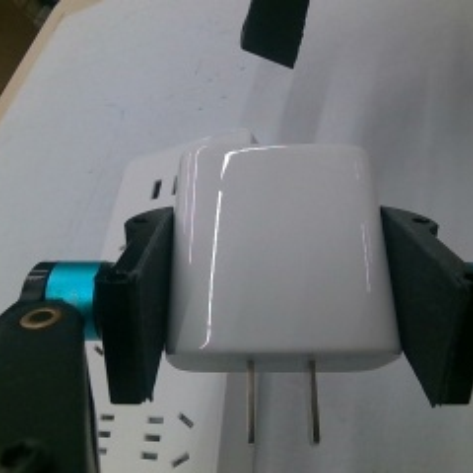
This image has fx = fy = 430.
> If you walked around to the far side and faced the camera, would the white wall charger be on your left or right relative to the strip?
left
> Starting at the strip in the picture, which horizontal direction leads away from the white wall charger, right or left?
left
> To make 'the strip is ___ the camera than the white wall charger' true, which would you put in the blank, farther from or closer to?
farther from
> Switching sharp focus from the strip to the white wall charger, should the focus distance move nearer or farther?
nearer
